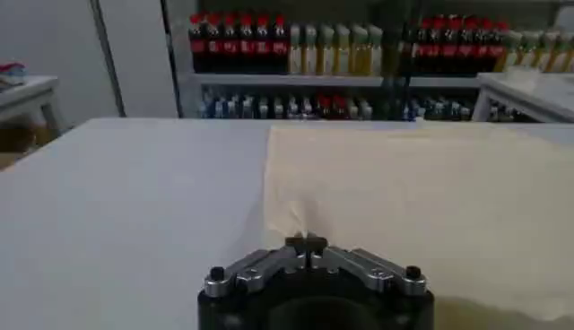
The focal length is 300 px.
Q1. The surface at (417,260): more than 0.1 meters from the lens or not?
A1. Yes.

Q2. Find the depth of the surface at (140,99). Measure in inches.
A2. I'd estimate 78.9 inches.

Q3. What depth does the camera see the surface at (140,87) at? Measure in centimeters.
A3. It's 196.7 centimeters away.

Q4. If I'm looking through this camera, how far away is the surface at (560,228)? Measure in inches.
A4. 14.0 inches.

